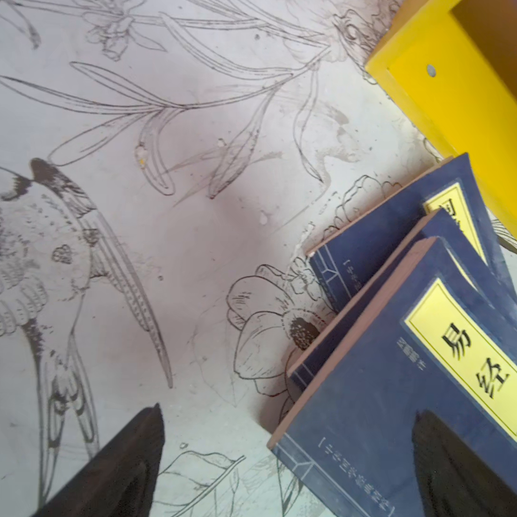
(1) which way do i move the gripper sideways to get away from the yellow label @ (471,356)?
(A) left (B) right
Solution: A
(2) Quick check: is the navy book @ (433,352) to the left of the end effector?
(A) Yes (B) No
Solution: B
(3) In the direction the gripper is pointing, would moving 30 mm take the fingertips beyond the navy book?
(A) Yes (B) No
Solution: B
